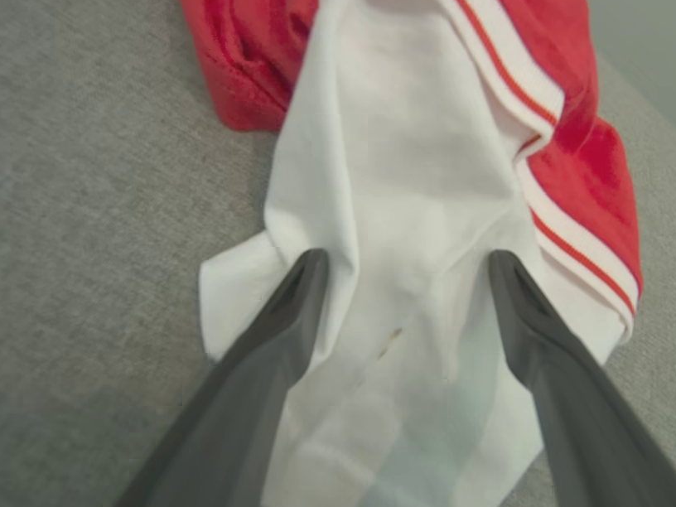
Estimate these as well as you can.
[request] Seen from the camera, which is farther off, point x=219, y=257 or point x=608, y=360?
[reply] point x=608, y=360
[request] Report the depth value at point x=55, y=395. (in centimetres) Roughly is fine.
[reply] 8 centimetres
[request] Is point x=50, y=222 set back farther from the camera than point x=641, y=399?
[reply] no
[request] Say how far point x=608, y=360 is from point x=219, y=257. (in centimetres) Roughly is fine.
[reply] 12 centimetres
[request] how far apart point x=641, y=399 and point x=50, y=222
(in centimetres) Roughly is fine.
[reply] 16 centimetres
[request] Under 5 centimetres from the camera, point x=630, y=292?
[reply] no
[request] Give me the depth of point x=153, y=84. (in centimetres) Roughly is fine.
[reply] 10 centimetres
